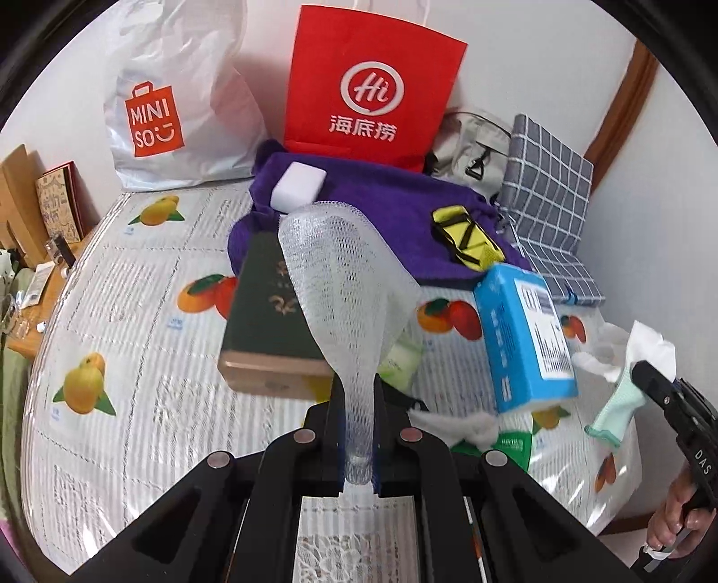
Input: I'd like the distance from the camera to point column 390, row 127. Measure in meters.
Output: 0.336 m
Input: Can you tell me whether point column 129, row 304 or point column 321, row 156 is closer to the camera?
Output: point column 129, row 304
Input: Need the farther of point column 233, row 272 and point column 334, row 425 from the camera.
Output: point column 233, row 272
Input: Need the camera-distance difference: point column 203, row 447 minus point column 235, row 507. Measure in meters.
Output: 0.115 m
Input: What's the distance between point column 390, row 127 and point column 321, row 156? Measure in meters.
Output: 0.110 m
